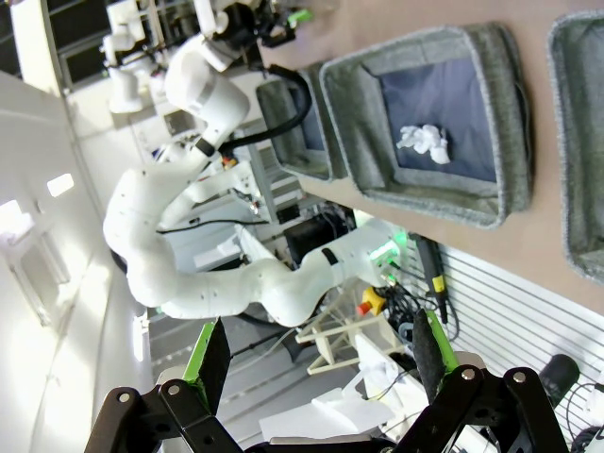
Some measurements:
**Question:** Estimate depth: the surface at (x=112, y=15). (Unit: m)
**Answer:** approximately 3.646 m

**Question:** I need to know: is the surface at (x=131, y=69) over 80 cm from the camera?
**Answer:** yes

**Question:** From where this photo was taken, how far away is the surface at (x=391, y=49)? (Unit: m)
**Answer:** approximately 0.398 m

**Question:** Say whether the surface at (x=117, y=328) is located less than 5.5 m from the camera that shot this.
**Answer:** yes

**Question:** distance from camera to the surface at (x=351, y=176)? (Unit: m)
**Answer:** approximately 0.552 m

